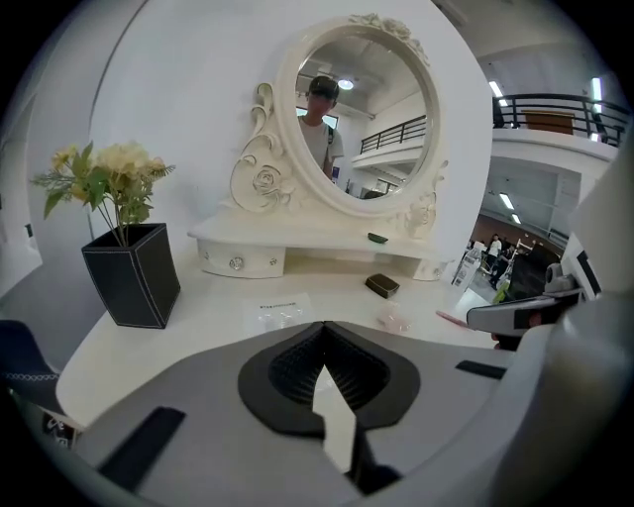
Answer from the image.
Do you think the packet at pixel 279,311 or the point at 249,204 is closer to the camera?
The packet at pixel 279,311
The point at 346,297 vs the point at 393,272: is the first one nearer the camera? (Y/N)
Y
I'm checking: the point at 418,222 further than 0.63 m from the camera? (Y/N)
N
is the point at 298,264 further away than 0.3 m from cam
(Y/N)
Y
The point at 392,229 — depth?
Approximately 0.455 m
